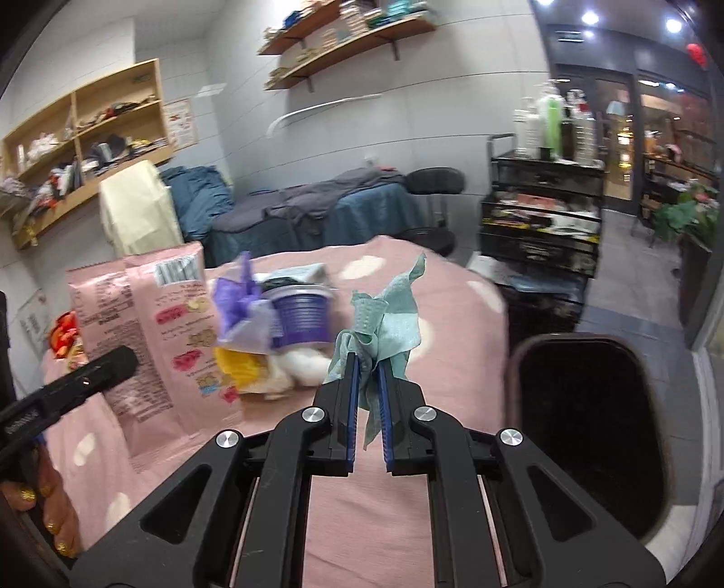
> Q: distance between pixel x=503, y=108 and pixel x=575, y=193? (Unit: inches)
24.9 inches
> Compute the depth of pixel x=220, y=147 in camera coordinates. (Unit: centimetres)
249.1 centimetres
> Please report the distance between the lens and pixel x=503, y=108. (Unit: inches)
35.5 inches
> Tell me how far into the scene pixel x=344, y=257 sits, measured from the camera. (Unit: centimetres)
47.8 centimetres
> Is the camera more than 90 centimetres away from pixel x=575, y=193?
No
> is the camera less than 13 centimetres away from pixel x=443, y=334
No
